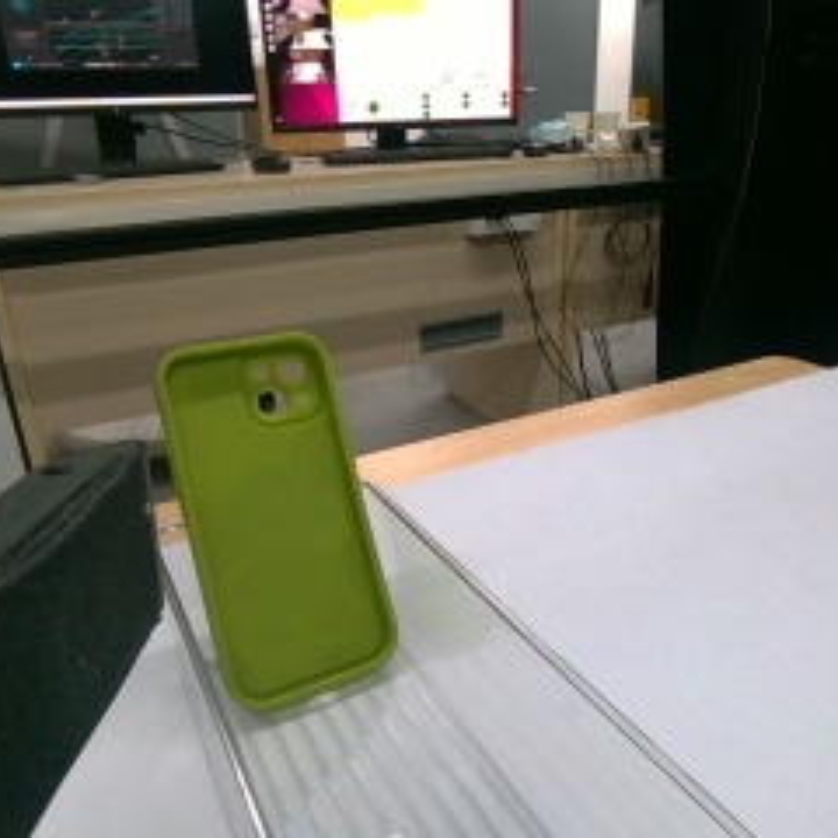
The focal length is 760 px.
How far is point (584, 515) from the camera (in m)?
0.46
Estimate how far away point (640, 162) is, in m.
1.76
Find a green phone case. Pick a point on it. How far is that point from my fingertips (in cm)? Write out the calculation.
Where the fingertips would meet: pixel (506, 468), depth ~ 11.4 cm
Green phone case: pixel (277, 515), depth ~ 33.0 cm
Forward = object depth - fingertip depth = 33.0 - 11.4 = 21.6 cm
Right of the fingertips ~ -8.2 cm
Down from the fingertips ~ 3.5 cm
Total distance = sqrt(forward**2 + right**2 + down**2) = sqrt(21.6**2 + (-8.2)**2 + 3.5**2) = 23.4 cm
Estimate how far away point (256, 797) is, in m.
0.28
